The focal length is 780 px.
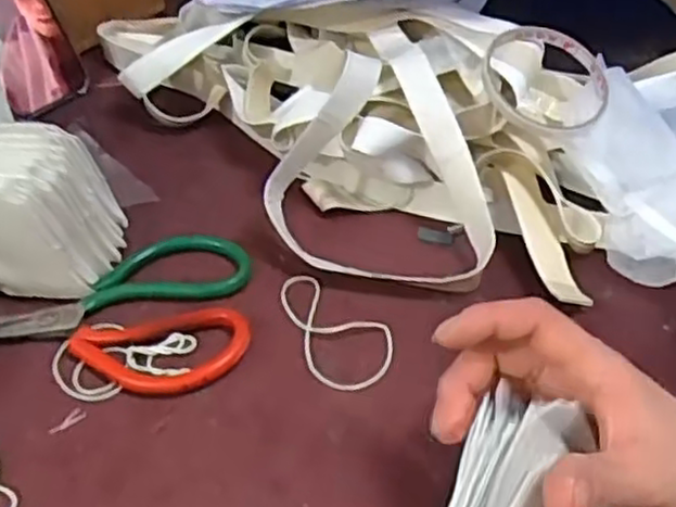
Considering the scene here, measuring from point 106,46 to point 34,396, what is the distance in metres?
0.341

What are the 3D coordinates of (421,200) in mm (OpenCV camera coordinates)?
(57, -36, 525)

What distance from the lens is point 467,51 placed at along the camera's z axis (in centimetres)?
50.6

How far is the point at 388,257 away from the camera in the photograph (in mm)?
496

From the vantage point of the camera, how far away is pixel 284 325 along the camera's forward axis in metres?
0.471

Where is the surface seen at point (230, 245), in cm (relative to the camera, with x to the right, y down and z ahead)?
(-6.9, -0.5, 51.4)

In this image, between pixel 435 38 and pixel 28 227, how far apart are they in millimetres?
282

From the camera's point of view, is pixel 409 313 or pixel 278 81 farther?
pixel 278 81

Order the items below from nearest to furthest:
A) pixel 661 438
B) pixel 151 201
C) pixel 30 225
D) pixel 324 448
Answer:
pixel 661 438 < pixel 324 448 < pixel 30 225 < pixel 151 201

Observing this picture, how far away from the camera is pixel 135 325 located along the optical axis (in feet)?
1.560

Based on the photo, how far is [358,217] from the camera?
53.2 centimetres

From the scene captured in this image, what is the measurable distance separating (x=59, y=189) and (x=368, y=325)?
0.648 feet

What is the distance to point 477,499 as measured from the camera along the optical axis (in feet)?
0.941

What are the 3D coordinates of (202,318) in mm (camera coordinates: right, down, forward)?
(-80, 38, 472)

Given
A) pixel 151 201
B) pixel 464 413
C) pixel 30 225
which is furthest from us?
pixel 151 201

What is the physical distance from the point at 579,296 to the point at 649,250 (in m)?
0.055

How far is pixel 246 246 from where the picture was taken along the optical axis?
0.521 m

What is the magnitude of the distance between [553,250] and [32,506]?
323 mm

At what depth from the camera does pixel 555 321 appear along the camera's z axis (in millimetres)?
323

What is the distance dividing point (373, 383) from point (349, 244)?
0.350ft

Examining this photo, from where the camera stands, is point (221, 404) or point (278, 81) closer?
point (221, 404)

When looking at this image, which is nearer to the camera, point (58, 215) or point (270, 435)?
point (270, 435)

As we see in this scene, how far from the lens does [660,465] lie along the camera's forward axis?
0.297 metres
